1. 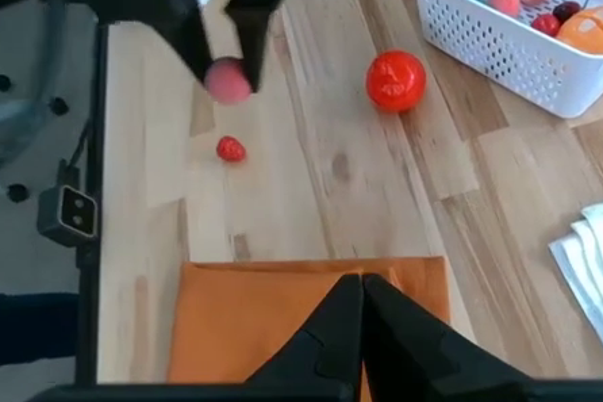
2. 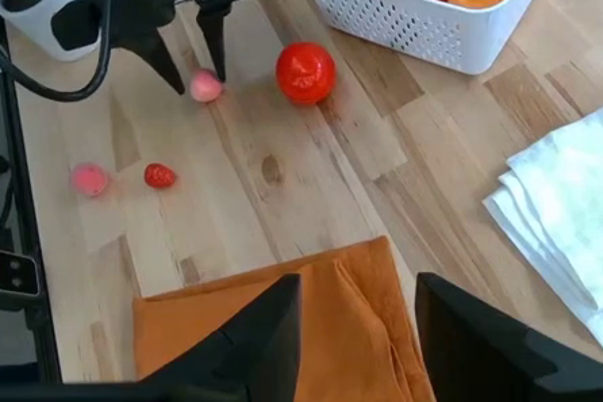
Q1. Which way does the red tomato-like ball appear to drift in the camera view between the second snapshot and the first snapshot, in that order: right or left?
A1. right

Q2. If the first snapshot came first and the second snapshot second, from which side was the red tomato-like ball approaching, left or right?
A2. right

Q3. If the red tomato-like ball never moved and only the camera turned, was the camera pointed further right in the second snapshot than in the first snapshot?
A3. yes

